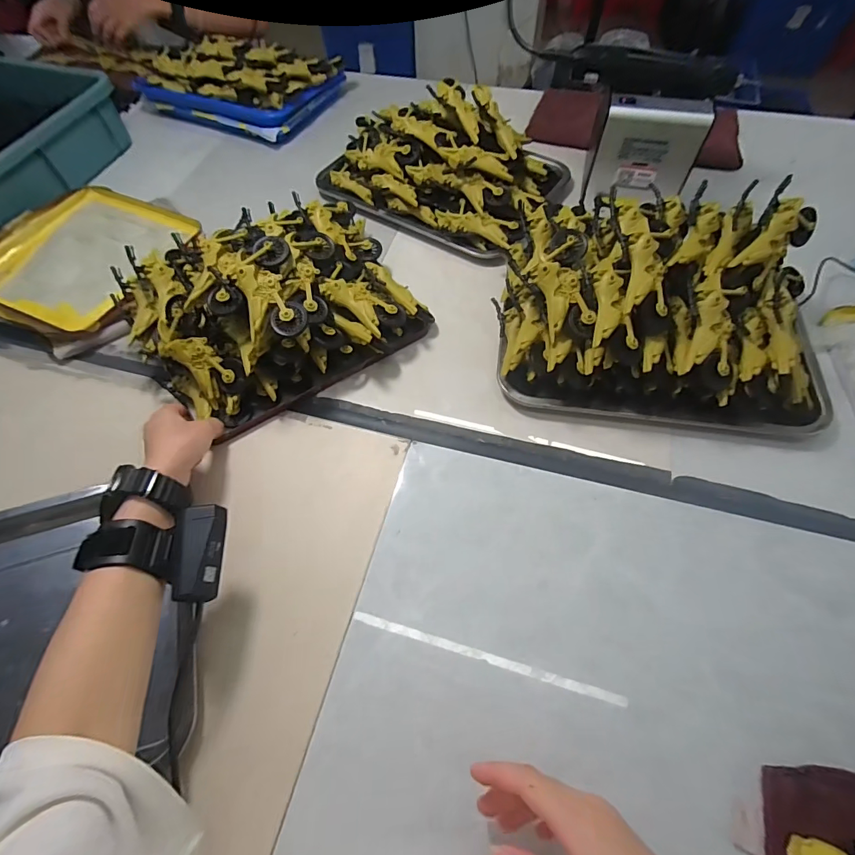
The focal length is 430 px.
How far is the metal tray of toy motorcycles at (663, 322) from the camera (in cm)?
46.3
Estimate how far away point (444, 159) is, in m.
0.584
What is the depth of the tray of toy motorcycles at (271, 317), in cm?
50.0
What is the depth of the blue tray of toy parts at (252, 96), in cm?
80.0
